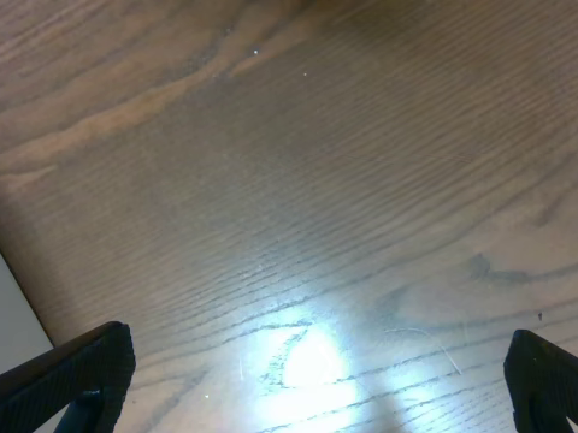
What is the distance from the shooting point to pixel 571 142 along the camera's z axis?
0.24 m

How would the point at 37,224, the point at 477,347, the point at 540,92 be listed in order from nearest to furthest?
1. the point at 540,92
2. the point at 477,347
3. the point at 37,224

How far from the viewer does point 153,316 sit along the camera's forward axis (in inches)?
11.67

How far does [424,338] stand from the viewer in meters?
0.28

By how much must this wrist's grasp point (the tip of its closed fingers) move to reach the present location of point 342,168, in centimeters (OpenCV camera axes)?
(3.1, -6.7, 16.8)

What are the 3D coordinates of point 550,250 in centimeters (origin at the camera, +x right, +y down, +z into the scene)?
(18.0, 2.4, 25.6)

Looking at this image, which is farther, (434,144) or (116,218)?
(116,218)

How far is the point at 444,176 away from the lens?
256 millimetres

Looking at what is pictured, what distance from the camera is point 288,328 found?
0.29m

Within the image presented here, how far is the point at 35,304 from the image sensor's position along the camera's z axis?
305mm

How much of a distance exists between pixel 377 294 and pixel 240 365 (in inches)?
4.56

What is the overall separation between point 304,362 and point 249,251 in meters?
0.09

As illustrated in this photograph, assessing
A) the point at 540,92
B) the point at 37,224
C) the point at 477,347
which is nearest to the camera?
the point at 540,92

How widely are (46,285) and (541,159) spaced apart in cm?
36.3

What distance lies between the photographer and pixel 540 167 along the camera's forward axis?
24.8cm

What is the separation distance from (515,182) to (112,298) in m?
0.30

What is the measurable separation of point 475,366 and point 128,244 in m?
0.27

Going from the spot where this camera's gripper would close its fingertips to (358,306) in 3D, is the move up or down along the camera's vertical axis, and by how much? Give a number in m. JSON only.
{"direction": "down", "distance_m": 0.030}

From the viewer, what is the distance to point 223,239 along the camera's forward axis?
0.920 ft

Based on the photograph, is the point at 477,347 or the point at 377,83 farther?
the point at 477,347

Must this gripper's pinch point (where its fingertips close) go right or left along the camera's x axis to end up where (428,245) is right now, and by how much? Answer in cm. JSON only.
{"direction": "right", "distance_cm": 9.1}

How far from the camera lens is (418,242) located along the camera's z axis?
0.27 metres

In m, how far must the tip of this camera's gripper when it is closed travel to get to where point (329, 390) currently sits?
0.22

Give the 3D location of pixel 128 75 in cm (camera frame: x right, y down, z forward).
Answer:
(-10.8, -9.5, 26.9)

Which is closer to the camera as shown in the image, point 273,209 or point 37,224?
point 273,209

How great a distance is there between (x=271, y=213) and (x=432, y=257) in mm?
116

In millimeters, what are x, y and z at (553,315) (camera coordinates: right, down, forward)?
(187, 70, 263)
